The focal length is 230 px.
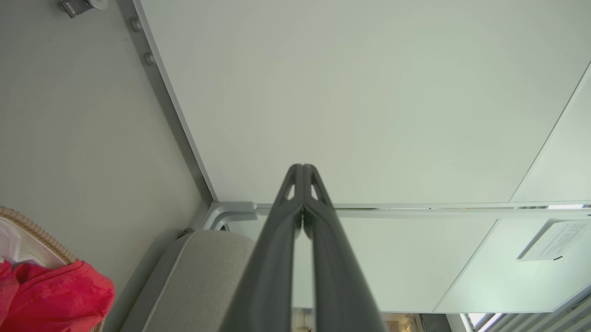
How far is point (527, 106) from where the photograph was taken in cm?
58.8

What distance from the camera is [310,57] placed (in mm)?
573

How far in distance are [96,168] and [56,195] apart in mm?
99

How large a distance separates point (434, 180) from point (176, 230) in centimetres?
91.6

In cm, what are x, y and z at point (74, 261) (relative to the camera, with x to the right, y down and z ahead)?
(-32.3, 15.1, 30.7)

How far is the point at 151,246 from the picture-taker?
0.661m

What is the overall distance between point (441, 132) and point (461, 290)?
109.6cm

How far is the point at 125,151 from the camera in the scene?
22.69 inches

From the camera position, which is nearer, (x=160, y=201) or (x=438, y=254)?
(x=160, y=201)

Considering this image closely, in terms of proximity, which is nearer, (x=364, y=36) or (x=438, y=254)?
(x=364, y=36)

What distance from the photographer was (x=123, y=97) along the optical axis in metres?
0.573

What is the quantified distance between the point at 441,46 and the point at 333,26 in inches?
10.23

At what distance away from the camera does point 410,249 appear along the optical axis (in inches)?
39.55

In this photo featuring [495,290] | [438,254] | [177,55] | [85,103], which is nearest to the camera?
[85,103]

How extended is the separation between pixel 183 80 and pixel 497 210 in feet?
3.853

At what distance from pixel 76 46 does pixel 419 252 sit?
1.349 meters

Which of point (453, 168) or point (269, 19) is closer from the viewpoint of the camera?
point (269, 19)

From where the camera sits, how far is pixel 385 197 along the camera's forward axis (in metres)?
0.850

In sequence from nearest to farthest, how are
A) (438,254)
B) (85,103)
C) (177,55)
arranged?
(85,103)
(177,55)
(438,254)

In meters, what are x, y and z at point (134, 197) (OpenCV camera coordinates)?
(-0.444, 0.107, 0.604)

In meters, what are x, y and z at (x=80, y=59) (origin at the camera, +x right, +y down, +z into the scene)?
(-0.465, -0.211, 0.458)

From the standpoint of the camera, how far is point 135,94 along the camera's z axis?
2.004ft

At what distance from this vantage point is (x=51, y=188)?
404mm
